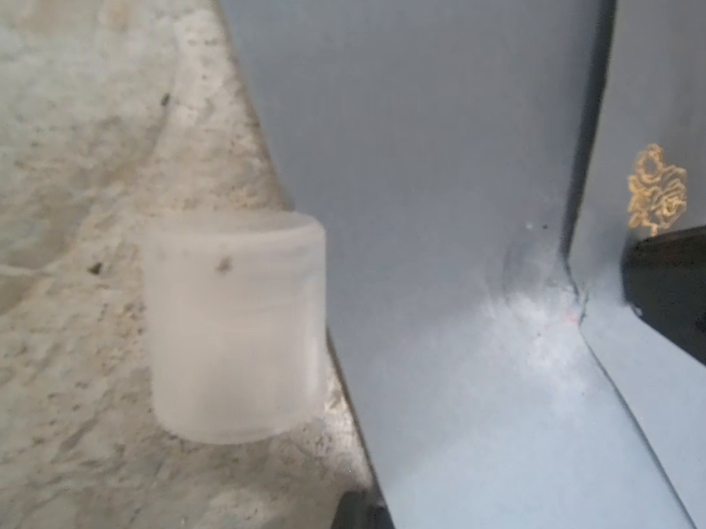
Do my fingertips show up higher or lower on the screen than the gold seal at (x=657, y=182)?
Lower.
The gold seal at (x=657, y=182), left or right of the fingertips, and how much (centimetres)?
Right 6.9 cm.
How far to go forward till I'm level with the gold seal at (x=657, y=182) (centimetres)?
3.3 cm.
